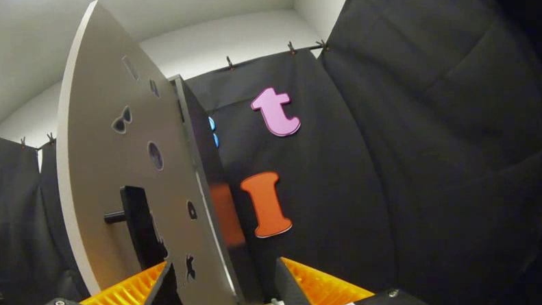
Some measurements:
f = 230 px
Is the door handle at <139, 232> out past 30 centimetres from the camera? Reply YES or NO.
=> NO
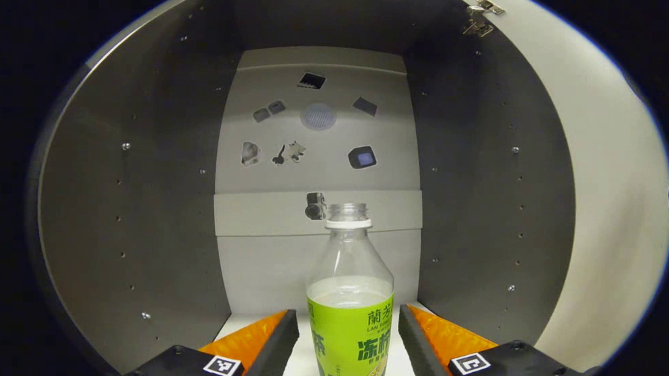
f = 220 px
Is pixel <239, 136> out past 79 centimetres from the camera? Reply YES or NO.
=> NO
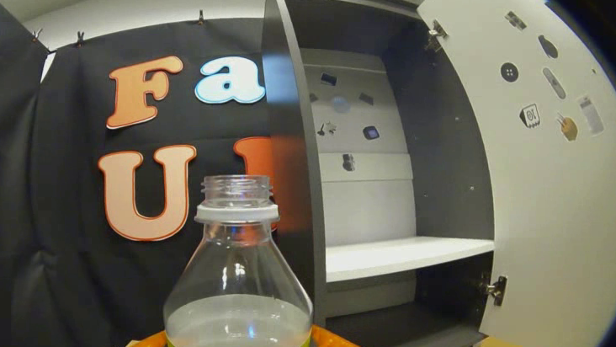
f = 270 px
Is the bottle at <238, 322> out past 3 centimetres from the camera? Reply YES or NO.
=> YES
